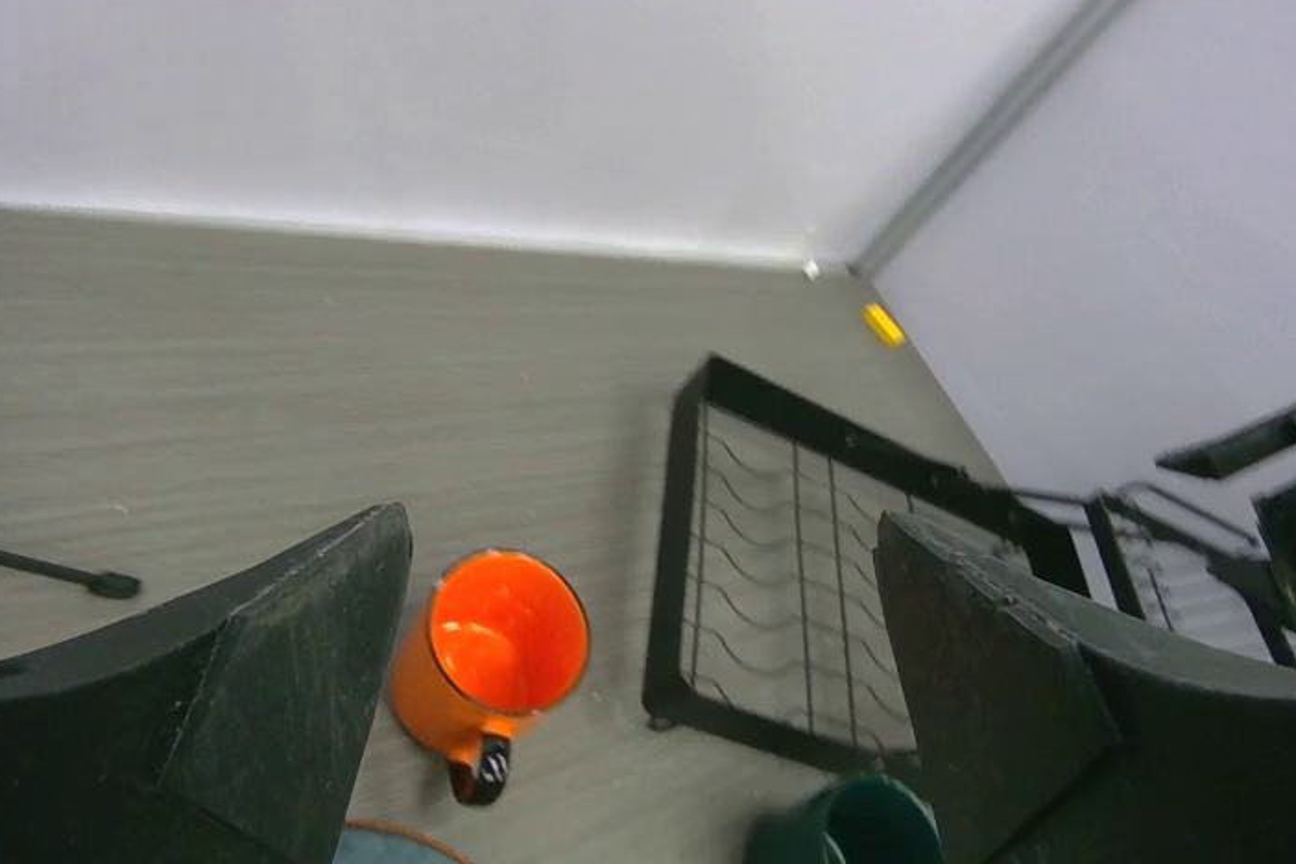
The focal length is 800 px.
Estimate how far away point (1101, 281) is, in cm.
83.3
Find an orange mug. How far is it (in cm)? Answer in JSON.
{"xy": [493, 652], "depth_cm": 47.4}
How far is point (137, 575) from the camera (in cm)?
41.4
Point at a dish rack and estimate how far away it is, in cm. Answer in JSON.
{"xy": [770, 674], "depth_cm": 56.8}
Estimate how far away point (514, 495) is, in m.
0.558
